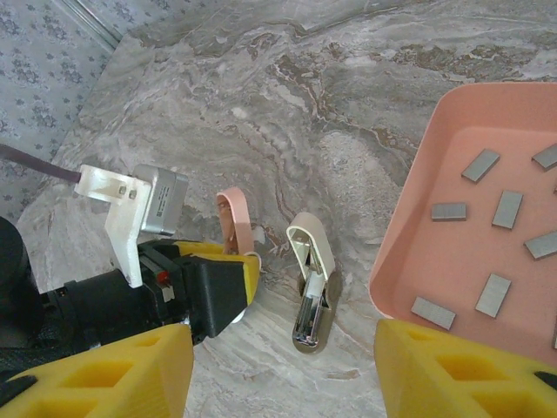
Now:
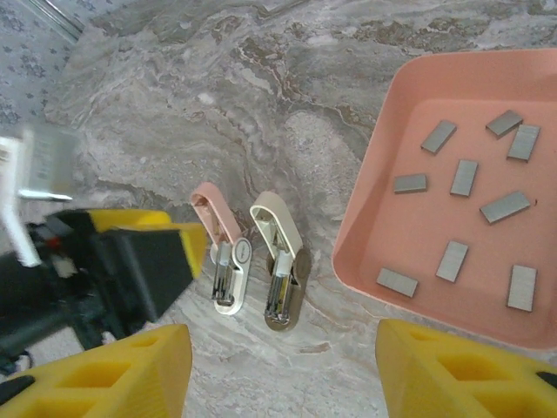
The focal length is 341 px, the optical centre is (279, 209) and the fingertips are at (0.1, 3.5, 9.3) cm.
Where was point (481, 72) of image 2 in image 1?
[530, 103]
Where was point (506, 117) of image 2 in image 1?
[554, 150]
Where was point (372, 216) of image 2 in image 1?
[408, 242]
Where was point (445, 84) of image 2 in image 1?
[489, 112]
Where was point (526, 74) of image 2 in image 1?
out of view
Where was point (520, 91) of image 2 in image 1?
out of view
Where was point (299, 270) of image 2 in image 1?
[331, 292]
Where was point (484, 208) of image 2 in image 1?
[528, 242]
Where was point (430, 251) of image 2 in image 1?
[469, 283]
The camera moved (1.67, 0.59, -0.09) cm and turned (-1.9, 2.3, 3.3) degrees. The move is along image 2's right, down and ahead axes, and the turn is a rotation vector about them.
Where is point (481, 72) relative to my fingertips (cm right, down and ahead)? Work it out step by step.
In image 1: (530, 103)
Lens distortion: small
With the camera's turn undone = (530, 103) rotated by (1.9, -2.3, -3.3) degrees = (506, 80)
Parallax in x = 506 − 481 = 25 px
Pixels from centre = 506 − 279 = 227 px
Depth = (focal length × move right − pixels from centre × move ahead) ÷ parallax = (341 × 1.67 − 227 × (-0.09)) ÷ 25 = (569.47 − (-20.43)) ÷ 25 = 589.9 ÷ 25 = 23.6 cm
Right of the camera ≈ 14.2 cm
Down from the camera ≈ -9.6 cm
Offset = (right, down, depth) − fingertips = (14.2, -9.6, 23.6) − (0.1, 3.5, 9.3) = (14.1, -13.1, 14.3) cm
If I closed now, would that point be between the fingertips? no
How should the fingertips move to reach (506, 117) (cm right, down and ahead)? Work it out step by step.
In image 1: (554, 150)
Lens distortion: small
With the camera's turn undone = (554, 150) rotated by (1.9, -2.3, -3.3) degrees = (530, 125)
Parallax in x = 530 − 506 = 24 px
Pixels from centre = 530 − 279 = 251 px
Depth = (focal length × move right − pixels from centre × move ahead) ÷ parallax = (341 × 1.67 − 251 × (-0.09)) ÷ 24 = (569.47 − (-22.59)) ÷ 24 = 592.06 ÷ 24 = 24.7 cm
Right of the camera ≈ 16.7 cm
Down from the camera ≈ -6.7 cm
Offset = (right, down, depth) − fingertips = (16.7, -6.7, 24.7) − (0.1, 3.5, 9.3) = (16.6, -10.2, 15.4) cm
If I closed now, would that point be between the fingertips? no
